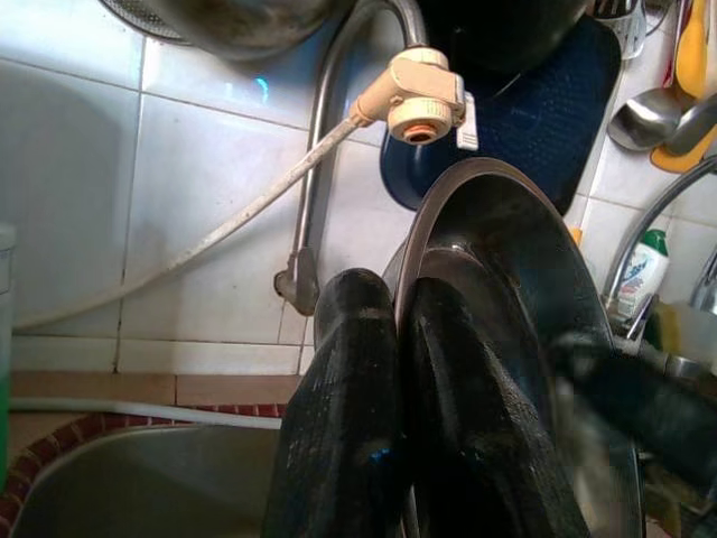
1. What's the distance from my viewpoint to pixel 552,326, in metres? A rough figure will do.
0.21 metres
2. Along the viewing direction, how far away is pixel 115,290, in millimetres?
418 millimetres
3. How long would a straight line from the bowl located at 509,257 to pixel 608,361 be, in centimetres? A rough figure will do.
6 centimetres
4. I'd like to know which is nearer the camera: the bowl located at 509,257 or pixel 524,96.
the bowl located at 509,257
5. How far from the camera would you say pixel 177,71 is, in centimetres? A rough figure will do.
41 centimetres
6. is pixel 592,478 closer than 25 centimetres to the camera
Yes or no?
yes
